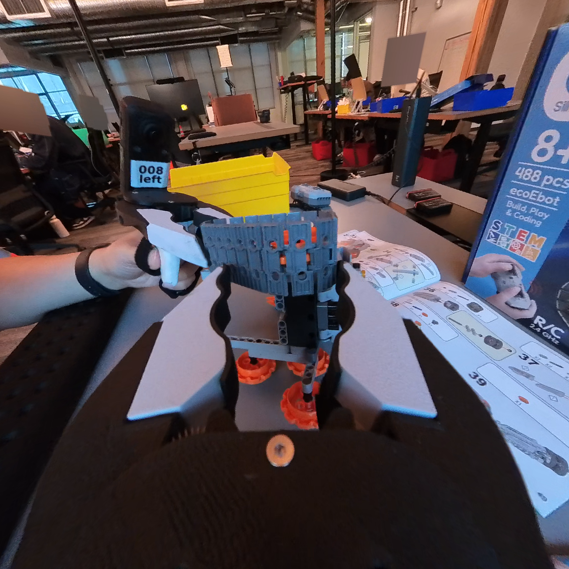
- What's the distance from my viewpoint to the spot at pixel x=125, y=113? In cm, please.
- approx. 20.8 centimeters
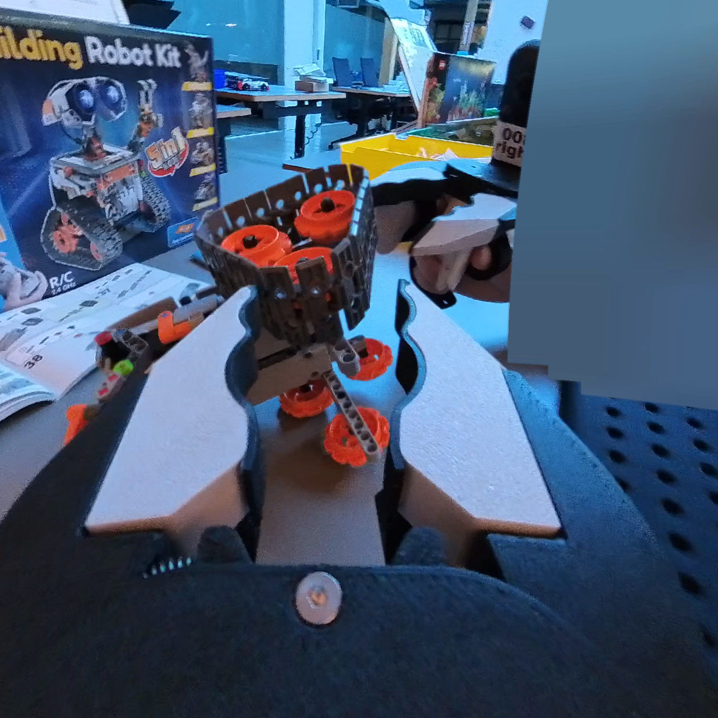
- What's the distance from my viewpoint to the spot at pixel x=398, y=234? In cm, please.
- approx. 29.4 centimeters
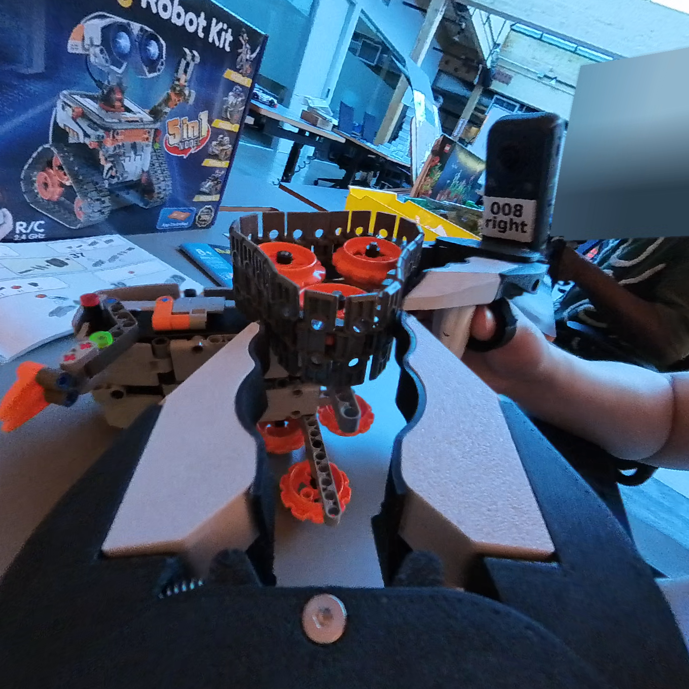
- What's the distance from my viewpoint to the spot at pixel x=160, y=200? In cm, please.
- approx. 41.0 centimeters
